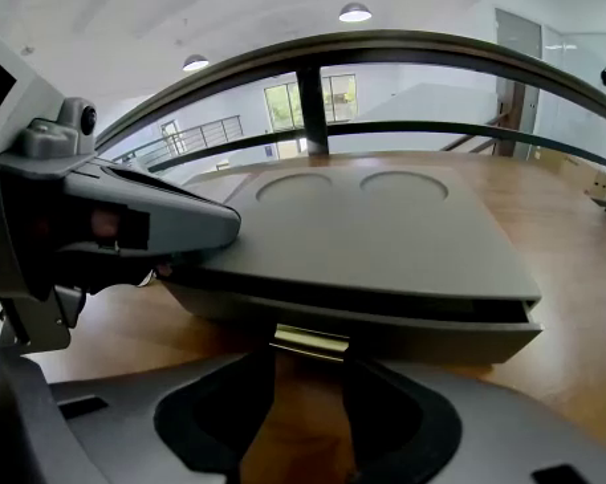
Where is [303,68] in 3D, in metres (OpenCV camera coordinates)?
(-0.002, -0.434, 0.414)

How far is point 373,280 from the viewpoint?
0.094 m

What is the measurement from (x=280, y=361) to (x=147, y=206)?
4.75 inches

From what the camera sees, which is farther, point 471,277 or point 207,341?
point 207,341

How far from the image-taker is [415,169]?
202 mm

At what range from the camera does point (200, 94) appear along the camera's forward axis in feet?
1.583

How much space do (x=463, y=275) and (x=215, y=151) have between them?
728 mm

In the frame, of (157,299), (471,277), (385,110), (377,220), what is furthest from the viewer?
(385,110)

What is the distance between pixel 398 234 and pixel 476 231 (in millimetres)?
55

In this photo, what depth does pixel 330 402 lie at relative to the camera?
9.4 centimetres

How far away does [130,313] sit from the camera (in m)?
0.168

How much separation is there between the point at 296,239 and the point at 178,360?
130mm

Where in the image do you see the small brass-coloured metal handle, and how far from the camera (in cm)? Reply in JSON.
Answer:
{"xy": [309, 341], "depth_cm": 9.9}

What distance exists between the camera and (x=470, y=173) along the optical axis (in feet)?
0.996

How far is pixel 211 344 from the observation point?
5.34 inches

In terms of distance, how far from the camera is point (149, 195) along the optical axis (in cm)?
8.0

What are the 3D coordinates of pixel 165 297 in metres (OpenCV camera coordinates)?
(-0.144, 0.057, 0.182)

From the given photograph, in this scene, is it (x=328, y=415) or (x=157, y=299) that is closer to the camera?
(x=328, y=415)
